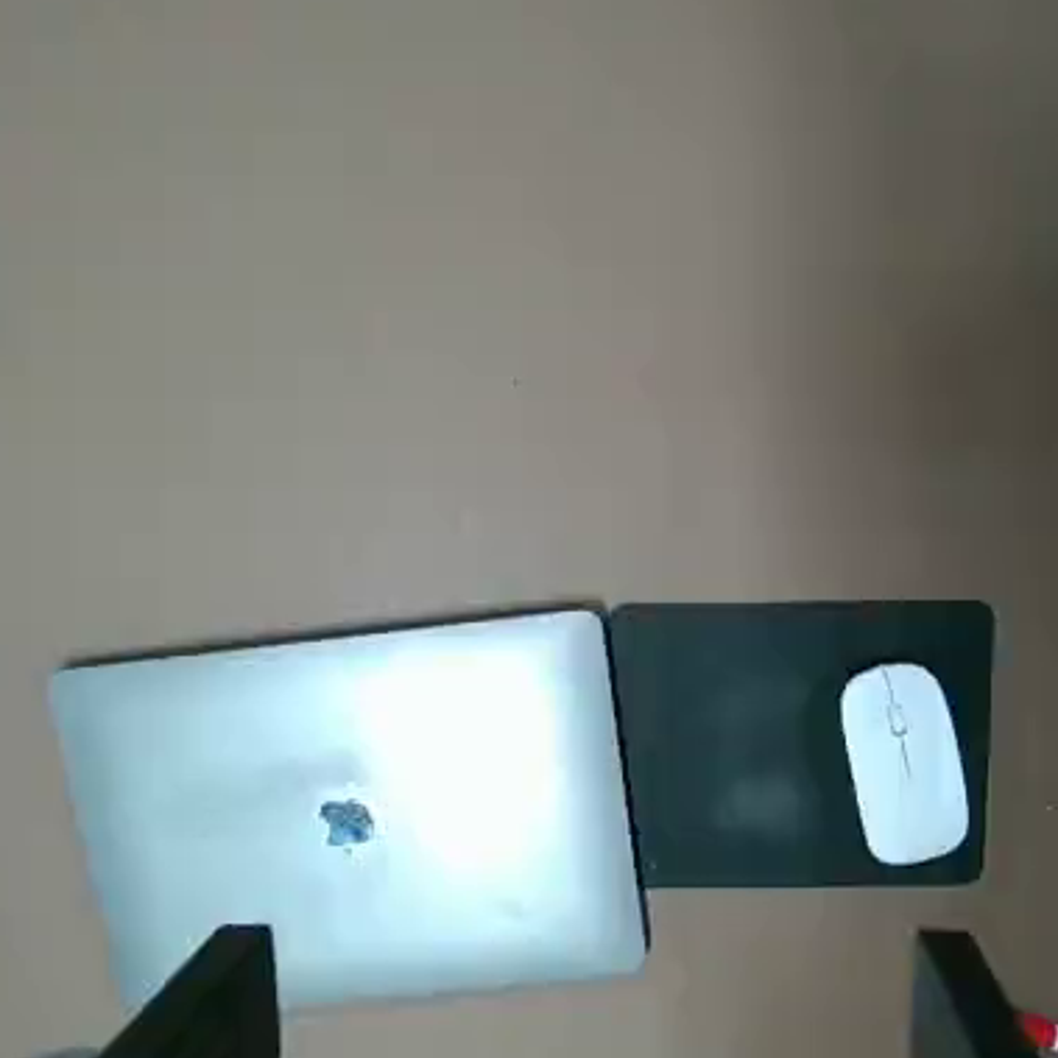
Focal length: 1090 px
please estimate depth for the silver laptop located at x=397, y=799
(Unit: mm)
594
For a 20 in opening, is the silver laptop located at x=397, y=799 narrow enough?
yes
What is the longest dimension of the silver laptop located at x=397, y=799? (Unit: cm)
30.2
